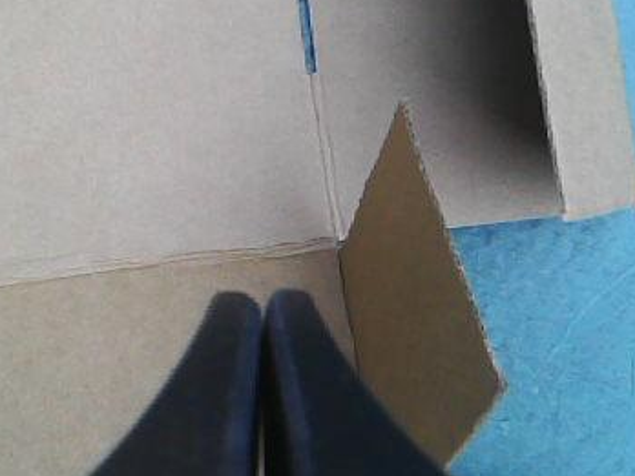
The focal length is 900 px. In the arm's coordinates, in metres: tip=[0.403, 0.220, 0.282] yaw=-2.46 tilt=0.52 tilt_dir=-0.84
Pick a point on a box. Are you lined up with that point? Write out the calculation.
Box: at (57, 20)
Spot straight below the gripper: (260, 296)
Offset right in the image ≈ -0.076 m
Offset up in the image ≈ 0.097 m
Image right, in the arm's axes = (cos(yaw), sin(yaw)) = (cos(-2.46), sin(-2.46)) = (-0.777, -0.630)
Image up, in the arm's axes = (-sin(yaw), cos(yaw)) = (0.630, -0.777)
Move = offset right · image right + offset up · image up = -0.076 · (-0.777, -0.630) + 0.097 · (0.630, -0.777) = (0.120, -0.027) m
Goal = tip + move = (0.403, 0.220) + (0.120, -0.027) = (0.523, 0.193) m
Distance to move = √(0.120² + (-0.027)²) = 0.123 m
Lined up (within 0.02 m)? 0.123 ≥ 0.02, so no
